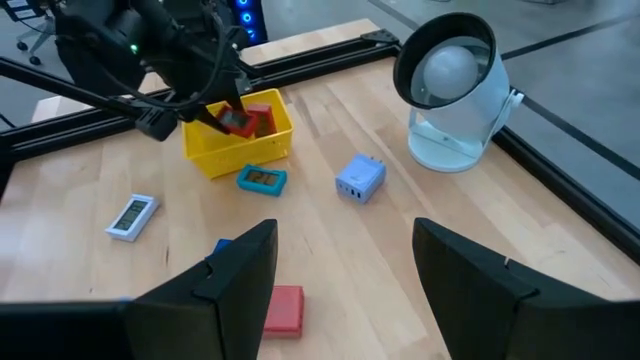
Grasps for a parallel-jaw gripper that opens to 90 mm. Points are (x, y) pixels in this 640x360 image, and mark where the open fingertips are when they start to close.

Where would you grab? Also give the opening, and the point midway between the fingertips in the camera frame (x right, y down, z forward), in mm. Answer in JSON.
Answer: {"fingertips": [[332, 174], [381, 203]], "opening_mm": 83, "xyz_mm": [49, 12, 433]}

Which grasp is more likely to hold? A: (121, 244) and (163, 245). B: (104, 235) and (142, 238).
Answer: B

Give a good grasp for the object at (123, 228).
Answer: [[126, 200], [160, 219]]

